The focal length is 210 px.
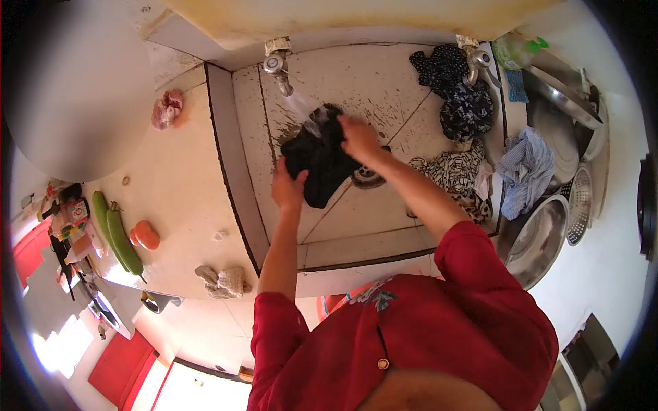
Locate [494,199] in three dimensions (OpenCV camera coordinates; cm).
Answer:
(45.9, -2.3, 47.6)

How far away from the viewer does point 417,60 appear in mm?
421

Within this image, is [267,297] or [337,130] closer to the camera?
[267,297]

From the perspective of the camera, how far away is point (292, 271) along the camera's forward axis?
40.6 centimetres

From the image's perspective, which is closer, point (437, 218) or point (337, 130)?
point (437, 218)

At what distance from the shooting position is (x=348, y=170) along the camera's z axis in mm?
558

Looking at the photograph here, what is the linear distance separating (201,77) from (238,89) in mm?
136

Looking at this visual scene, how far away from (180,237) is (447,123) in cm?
77.4

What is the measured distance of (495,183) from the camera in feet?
1.52

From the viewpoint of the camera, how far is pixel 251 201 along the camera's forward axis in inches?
21.95

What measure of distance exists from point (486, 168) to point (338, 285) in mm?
512

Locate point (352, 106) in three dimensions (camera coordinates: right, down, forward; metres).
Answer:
(0.044, -0.256, 0.487)

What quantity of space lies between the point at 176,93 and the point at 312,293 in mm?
624

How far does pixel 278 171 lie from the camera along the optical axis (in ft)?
1.58

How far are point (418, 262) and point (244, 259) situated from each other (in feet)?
1.41

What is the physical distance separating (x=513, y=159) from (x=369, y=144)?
37.0 centimetres

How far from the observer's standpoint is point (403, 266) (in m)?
0.47

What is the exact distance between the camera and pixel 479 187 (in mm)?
488

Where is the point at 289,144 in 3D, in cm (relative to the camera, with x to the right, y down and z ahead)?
(-12.3, -17.0, 54.2)

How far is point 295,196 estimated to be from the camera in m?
0.47
